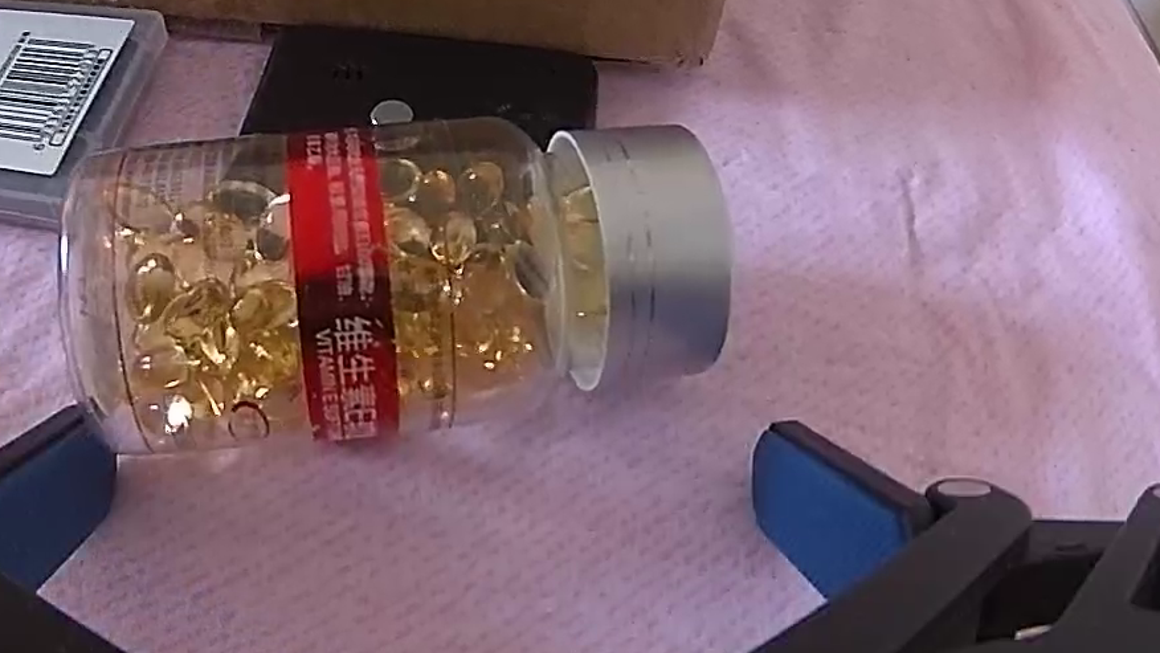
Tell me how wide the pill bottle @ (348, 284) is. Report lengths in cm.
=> 4.2cm
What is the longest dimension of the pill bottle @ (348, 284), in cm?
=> 9.2cm
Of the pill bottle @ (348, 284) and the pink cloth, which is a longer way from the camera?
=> The pink cloth
